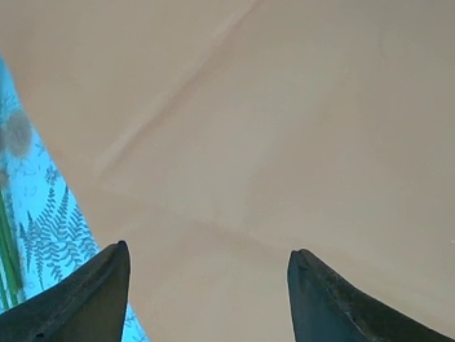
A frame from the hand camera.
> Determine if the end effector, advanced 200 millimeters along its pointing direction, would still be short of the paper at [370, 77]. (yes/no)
No.
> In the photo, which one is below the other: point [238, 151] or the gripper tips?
The gripper tips.
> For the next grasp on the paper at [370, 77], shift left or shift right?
right
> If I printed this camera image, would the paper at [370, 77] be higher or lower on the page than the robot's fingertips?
Higher.
